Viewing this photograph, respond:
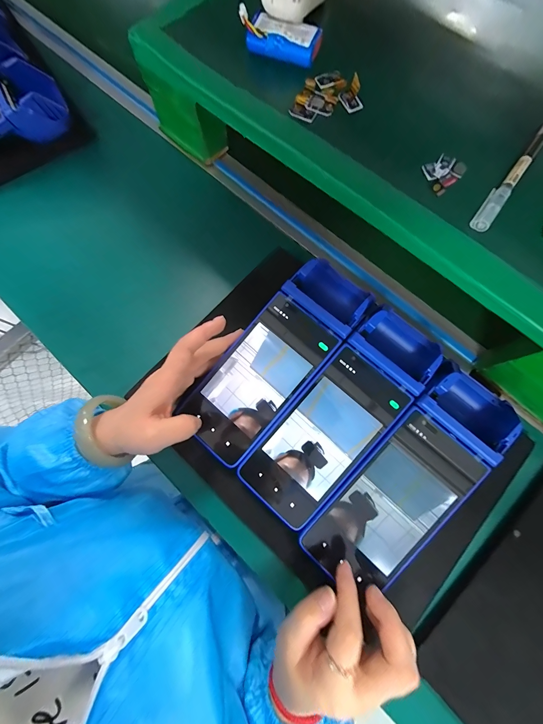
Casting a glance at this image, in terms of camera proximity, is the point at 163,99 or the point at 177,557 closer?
the point at 177,557

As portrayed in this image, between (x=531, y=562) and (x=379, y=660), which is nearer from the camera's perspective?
(x=379, y=660)

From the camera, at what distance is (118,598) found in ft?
0.66

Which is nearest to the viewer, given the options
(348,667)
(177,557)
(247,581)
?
(348,667)

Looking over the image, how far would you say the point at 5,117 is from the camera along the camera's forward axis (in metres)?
0.33

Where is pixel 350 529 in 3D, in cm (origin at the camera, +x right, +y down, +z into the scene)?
(6.9, 14.7, 25.2)

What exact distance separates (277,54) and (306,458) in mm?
373

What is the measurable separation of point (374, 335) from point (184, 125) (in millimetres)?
342

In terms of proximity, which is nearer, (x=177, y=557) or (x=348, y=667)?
(x=348, y=667)

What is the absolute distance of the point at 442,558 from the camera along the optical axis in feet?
0.90

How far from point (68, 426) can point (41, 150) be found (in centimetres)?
38.7

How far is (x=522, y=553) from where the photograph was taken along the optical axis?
26.5 cm

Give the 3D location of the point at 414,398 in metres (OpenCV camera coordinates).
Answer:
(0.127, 0.032, 0.255)

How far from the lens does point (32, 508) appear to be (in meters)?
0.22

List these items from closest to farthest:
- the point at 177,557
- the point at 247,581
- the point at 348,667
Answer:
the point at 348,667, the point at 177,557, the point at 247,581

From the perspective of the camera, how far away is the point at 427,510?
0.803ft

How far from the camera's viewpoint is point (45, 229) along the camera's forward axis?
0.38 metres

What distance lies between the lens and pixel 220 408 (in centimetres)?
28.0

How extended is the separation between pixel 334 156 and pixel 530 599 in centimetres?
44.1

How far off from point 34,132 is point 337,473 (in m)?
0.54

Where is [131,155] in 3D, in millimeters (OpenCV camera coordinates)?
(-180, -265, 368)

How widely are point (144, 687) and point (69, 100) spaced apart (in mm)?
596

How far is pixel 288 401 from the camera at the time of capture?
0.889 ft
